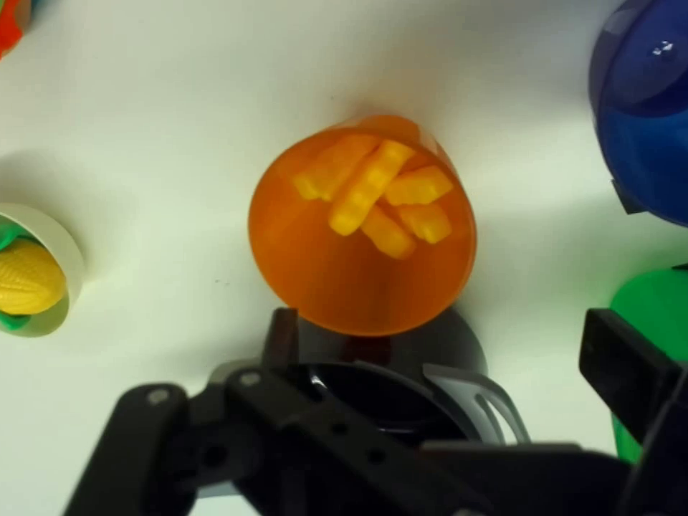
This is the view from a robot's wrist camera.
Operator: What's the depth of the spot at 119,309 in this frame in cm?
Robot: 32.7
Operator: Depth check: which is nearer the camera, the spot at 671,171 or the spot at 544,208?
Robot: spot at 671,171
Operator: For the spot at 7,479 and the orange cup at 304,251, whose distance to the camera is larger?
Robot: spot at 7,479
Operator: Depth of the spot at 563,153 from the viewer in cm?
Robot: 23.1
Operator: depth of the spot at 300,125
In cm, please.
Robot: 24.7
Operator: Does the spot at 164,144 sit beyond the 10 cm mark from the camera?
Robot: yes
